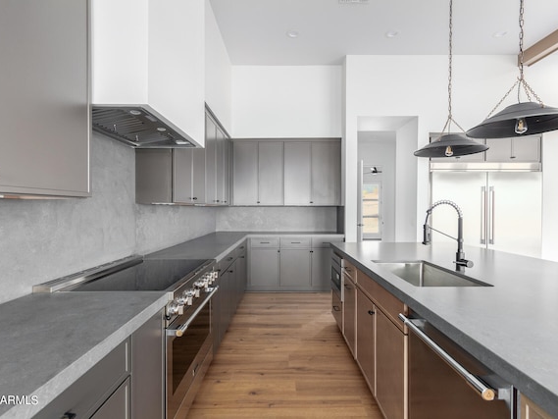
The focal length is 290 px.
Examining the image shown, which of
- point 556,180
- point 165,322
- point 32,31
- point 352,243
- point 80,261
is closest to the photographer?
point 32,31

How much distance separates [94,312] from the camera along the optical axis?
1.10m

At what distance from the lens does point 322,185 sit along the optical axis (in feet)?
15.5

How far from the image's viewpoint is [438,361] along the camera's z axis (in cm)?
111

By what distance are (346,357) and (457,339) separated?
5.98 feet

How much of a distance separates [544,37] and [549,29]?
0.18m

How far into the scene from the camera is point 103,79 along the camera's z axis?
1373 millimetres

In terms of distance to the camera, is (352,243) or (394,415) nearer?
(394,415)

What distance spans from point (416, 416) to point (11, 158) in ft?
6.07

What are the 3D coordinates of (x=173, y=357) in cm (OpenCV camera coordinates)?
(-52, 73, 142)

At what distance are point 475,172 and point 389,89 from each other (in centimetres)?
177

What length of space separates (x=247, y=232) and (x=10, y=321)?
12.6 feet

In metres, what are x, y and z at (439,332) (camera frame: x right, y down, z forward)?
(0.61, 0.46, 1.08)

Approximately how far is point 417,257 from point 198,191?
2.03 meters

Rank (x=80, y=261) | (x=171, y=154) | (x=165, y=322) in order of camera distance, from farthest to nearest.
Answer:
1. (x=171, y=154)
2. (x=80, y=261)
3. (x=165, y=322)

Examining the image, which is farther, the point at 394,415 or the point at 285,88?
the point at 285,88

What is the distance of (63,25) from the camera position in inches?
46.2

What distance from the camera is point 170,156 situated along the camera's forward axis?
233 cm

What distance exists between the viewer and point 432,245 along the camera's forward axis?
112 inches

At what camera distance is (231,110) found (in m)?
4.80

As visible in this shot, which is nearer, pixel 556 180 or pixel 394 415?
pixel 394 415

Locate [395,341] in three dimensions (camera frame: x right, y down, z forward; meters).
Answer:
(0.60, 0.68, 1.47)

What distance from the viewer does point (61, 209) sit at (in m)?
1.55
